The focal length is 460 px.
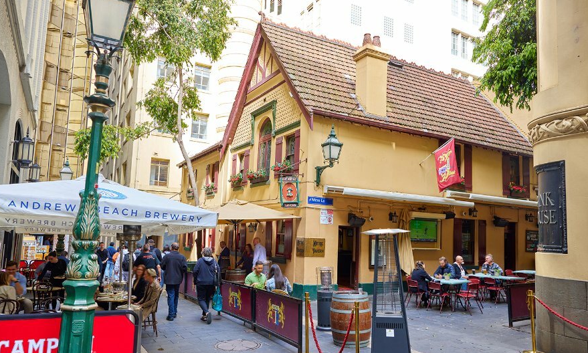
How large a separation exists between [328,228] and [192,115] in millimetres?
8261

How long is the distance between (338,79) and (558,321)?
11388 millimetres

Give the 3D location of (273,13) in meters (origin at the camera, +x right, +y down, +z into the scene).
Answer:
(-1.61, -12.62, 35.32)

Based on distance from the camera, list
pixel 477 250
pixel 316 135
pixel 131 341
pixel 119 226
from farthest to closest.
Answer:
pixel 477 250, pixel 316 135, pixel 119 226, pixel 131 341

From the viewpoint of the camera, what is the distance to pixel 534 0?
47.0ft

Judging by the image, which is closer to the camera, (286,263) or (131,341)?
(131,341)

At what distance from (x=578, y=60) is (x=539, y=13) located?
1.77m

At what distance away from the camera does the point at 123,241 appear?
969 centimetres

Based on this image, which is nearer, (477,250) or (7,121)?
(7,121)

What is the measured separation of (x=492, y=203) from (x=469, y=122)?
141 inches

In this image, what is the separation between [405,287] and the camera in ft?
53.8

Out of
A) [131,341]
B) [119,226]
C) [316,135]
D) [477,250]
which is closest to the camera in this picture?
[131,341]

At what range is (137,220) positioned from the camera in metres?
7.07

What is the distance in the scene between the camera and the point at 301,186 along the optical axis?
14814 millimetres

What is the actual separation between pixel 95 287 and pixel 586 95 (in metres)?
8.17

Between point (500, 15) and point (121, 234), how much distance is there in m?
14.3

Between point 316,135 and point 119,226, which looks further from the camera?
point 316,135

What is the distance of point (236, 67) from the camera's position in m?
32.7

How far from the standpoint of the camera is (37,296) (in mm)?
11931

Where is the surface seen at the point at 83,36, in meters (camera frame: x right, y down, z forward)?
(-21.81, -14.55, 47.21)

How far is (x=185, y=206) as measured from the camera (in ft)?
26.1

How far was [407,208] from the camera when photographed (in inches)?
641

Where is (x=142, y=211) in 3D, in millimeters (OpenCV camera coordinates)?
(-2370, 551, 7137)
